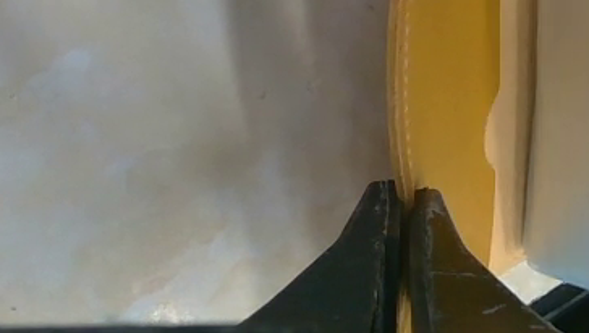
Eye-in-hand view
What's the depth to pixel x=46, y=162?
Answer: 0.144 meters
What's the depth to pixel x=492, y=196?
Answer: 0.181 meters
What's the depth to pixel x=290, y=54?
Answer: 0.153 meters
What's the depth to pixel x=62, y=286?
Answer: 0.157 meters
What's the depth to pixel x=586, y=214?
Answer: 0.170 meters
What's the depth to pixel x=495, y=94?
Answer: 0.169 meters
